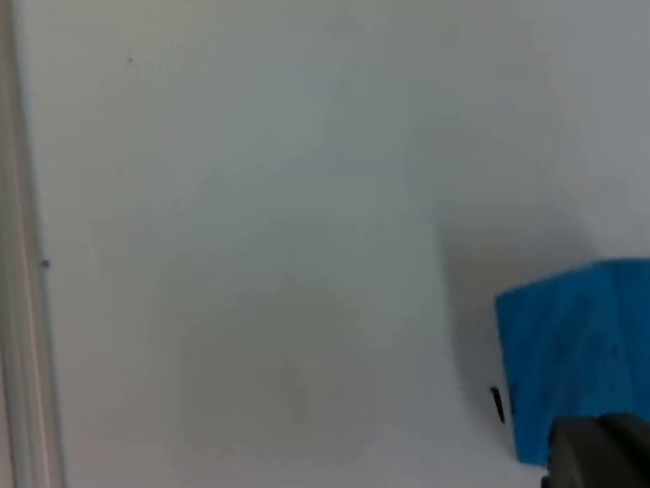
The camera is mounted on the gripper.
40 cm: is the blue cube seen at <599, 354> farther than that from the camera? No
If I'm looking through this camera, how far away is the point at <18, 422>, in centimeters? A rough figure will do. 17 cm
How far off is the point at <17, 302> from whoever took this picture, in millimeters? 176 mm
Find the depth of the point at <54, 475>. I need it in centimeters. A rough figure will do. 17 cm
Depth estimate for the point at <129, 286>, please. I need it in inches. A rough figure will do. 7 in
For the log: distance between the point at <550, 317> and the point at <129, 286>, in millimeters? 111 mm
